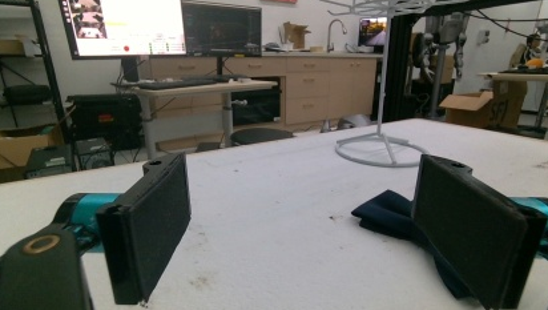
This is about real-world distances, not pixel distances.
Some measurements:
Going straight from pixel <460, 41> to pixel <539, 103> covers 5 feet.
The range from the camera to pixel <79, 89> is 9 feet.
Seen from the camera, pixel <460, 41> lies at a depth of 10 feet.
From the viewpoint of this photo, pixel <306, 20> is 11 feet away.
